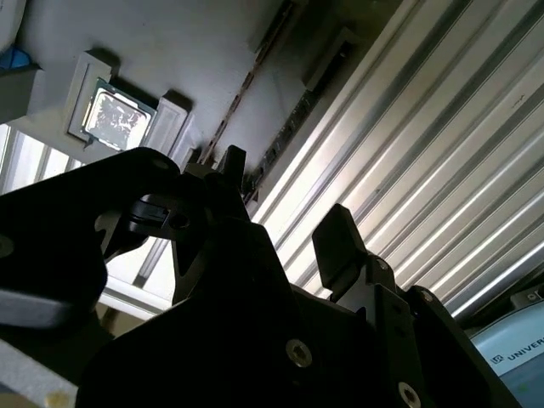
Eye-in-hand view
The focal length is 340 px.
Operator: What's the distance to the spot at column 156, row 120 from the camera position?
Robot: about 20.1 centimetres
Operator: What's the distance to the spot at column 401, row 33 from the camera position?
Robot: about 19.2 centimetres
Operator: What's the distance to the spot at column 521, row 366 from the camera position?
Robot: about 28.3 centimetres
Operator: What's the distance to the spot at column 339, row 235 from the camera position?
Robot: about 13.9 centimetres
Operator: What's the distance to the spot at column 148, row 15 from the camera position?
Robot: about 18.3 centimetres
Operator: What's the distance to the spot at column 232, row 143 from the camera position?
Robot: about 21.9 centimetres
